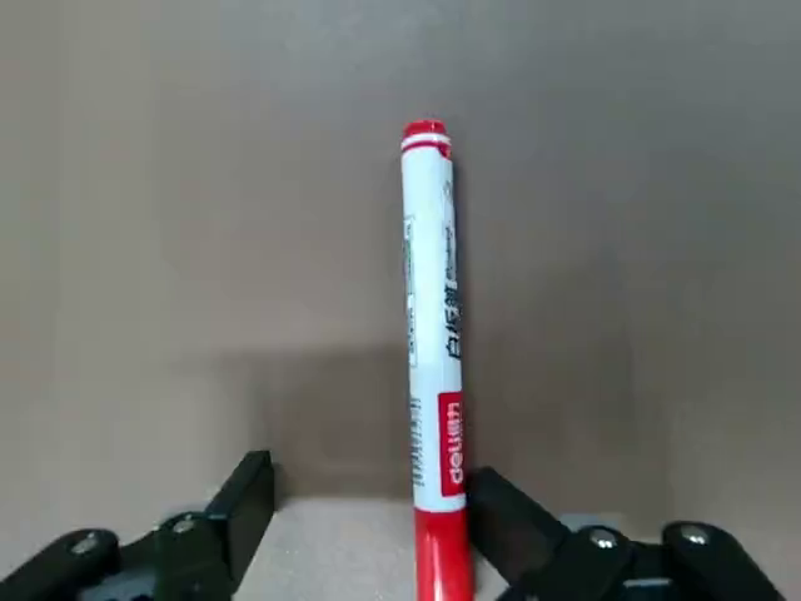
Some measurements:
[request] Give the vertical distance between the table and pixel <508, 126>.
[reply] Its height is 0.0 cm.
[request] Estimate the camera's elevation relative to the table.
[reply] It's 14.7 cm up.
